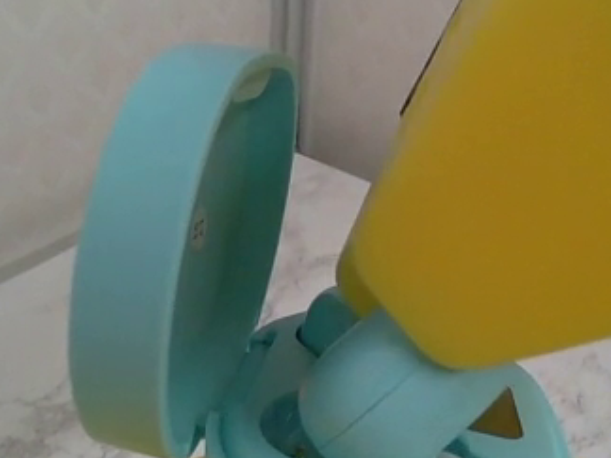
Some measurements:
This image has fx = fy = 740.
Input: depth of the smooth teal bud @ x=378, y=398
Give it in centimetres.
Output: 6.6 cm
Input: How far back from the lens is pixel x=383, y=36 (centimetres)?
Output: 79.7 cm
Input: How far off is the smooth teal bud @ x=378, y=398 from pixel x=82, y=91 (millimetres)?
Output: 642 mm
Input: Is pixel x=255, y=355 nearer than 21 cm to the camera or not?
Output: yes
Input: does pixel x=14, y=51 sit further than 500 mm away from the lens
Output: yes
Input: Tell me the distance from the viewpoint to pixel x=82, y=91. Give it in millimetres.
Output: 662 mm
